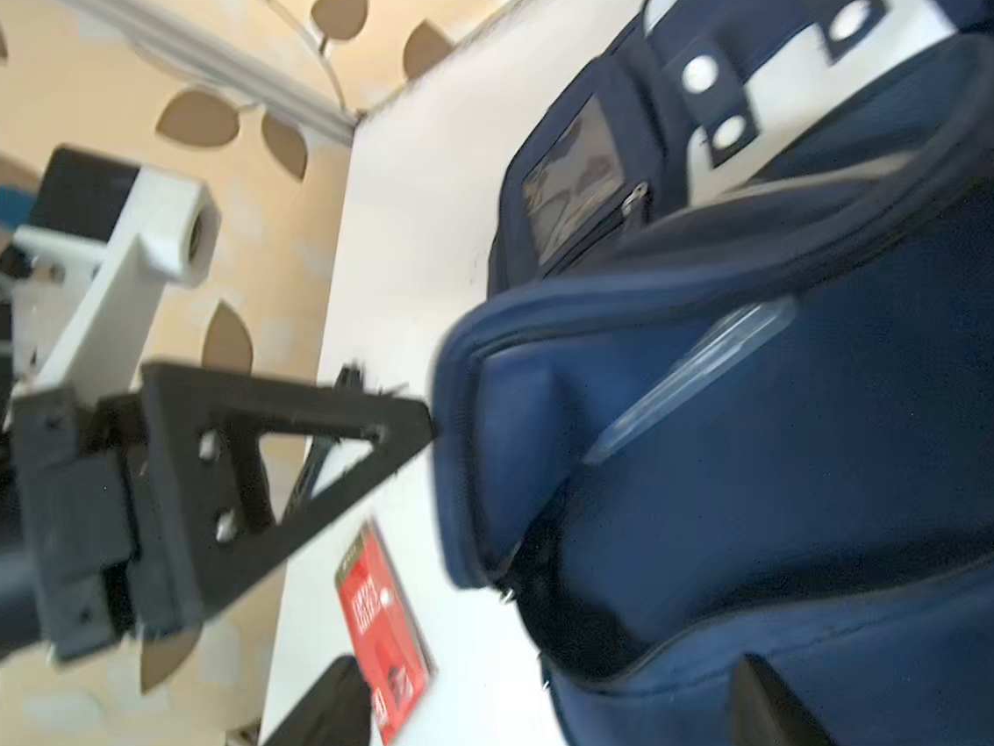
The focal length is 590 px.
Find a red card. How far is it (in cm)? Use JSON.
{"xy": [384, 641], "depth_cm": 49.8}
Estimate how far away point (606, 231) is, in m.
0.319
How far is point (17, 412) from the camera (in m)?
0.161
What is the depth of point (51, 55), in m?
0.622
